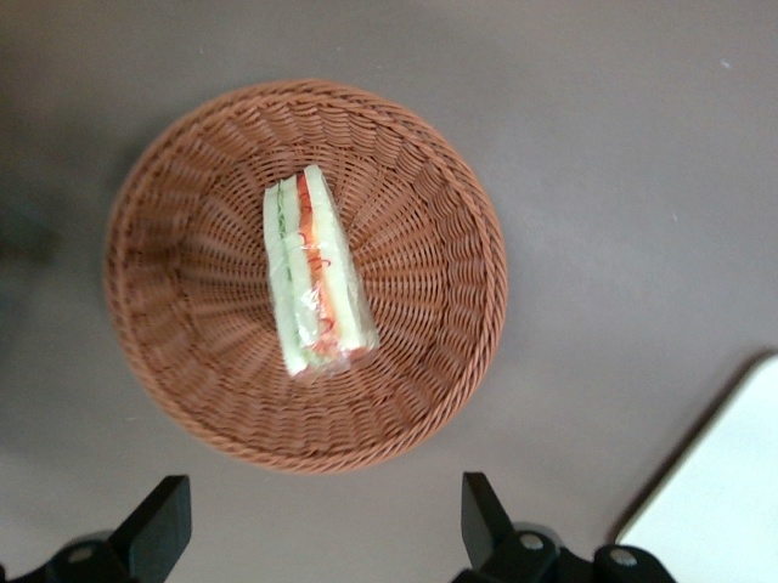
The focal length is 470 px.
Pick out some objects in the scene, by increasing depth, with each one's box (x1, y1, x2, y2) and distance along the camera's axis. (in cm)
1. wrapped sandwich: [264, 165, 378, 378]; 31.4 cm
2. brown wicker basket: [105, 80, 507, 472]; 37.2 cm
3. white rectangular board: [618, 356, 778, 583]; 45.4 cm

